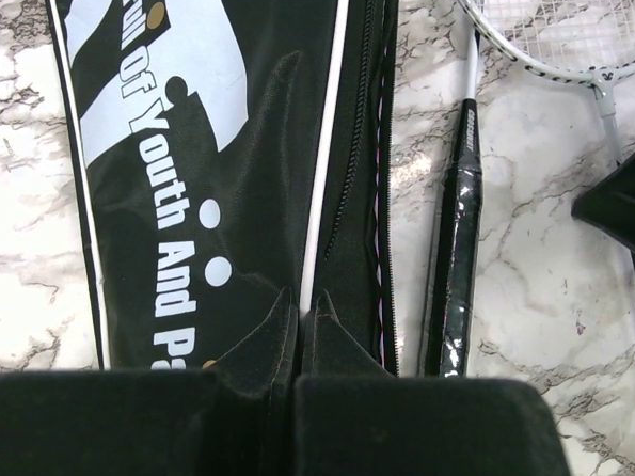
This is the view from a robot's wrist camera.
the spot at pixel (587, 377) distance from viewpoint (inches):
11
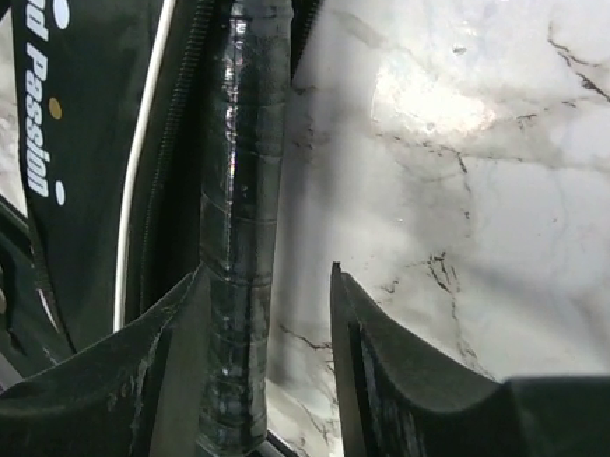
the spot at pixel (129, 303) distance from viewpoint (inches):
8
